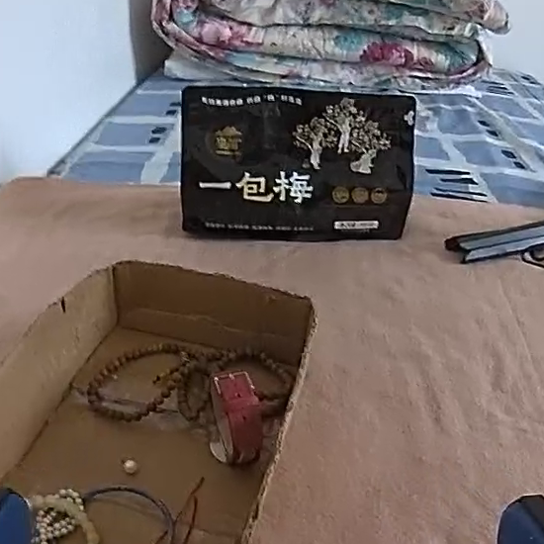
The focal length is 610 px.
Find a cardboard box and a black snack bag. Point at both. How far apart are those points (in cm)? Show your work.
Cardboard box: pixel (28, 434), depth: about 37.8 cm
Black snack bag: pixel (269, 161), depth: about 58.4 cm
Gap across the image: about 28.4 cm
Depth gap = 58.4 - 37.8 = 20.6 cm
Distance = sqrt(gap across the image^2 + depth gap^2) = sqrt(28.4^2 + 20.6^2) = 35.1 cm
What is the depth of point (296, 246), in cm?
61.1
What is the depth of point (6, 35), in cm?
64.0
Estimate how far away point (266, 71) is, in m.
1.195
